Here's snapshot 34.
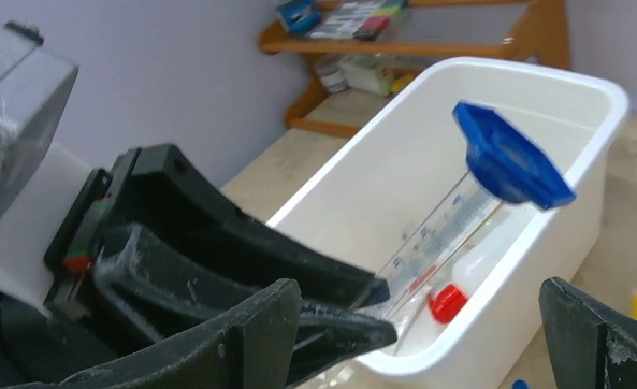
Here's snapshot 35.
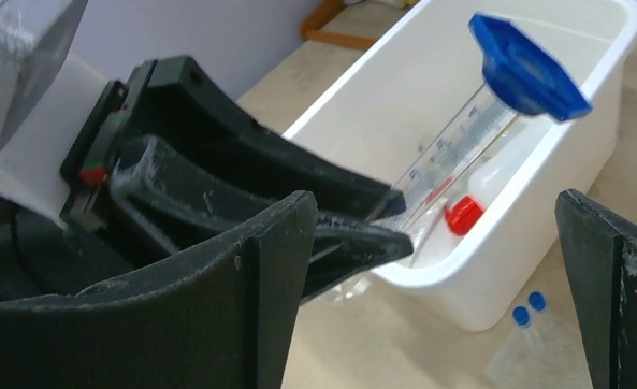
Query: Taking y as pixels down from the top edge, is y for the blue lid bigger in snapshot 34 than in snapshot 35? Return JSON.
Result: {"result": "yes"}
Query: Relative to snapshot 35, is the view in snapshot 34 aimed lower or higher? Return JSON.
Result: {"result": "higher"}
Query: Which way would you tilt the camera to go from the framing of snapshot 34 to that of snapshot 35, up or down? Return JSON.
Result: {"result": "down"}
